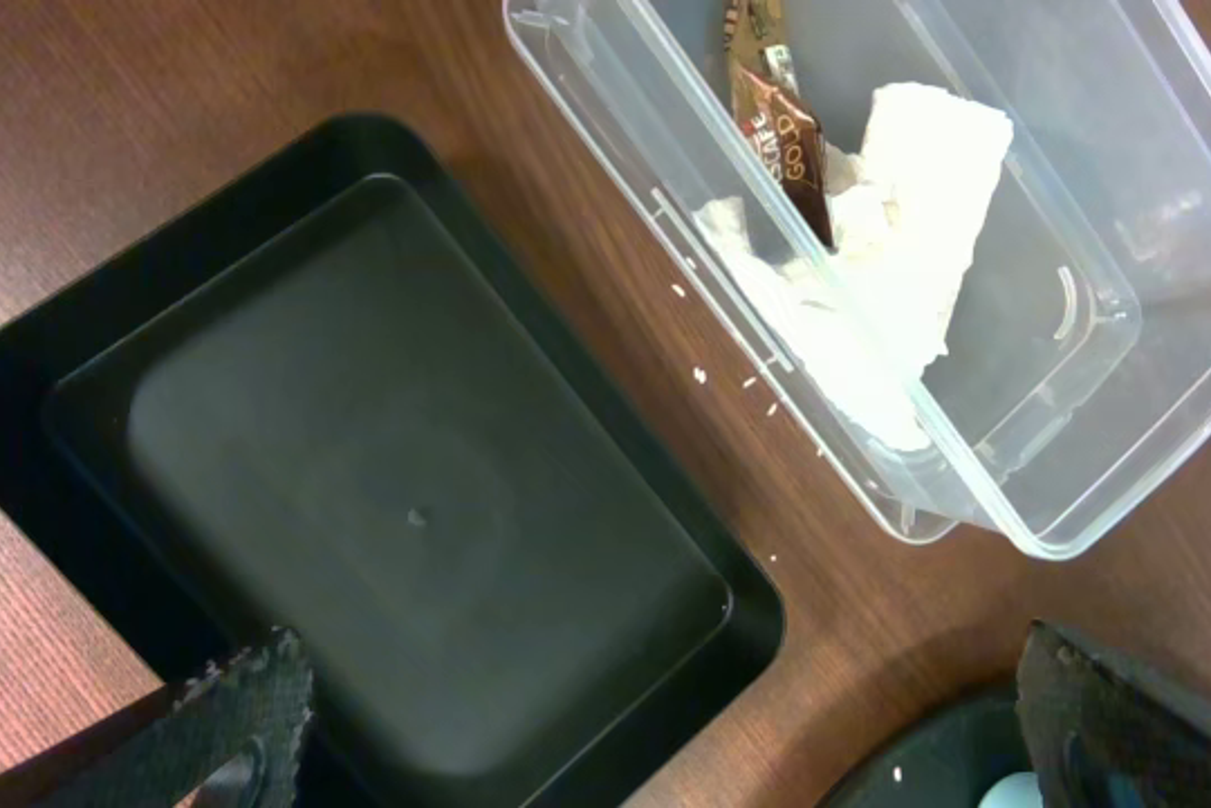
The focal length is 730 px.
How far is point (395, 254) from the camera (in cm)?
30.9
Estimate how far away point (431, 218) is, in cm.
31.2
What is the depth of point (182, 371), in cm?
28.9
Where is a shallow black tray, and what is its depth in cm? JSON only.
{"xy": [297, 429], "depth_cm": 29.8}
